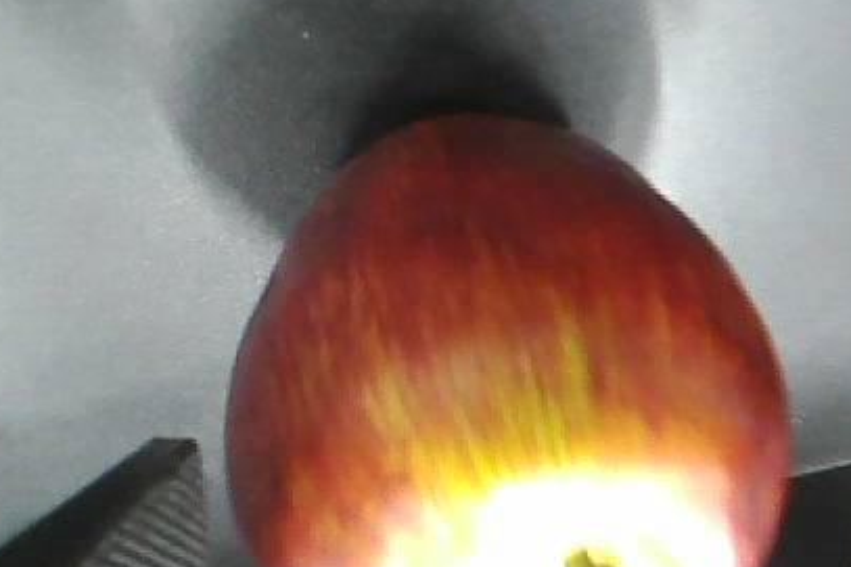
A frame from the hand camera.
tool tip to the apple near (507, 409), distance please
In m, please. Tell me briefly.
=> Straight-line range from the fingertips to the apple near (507, 409): 0.02 m.
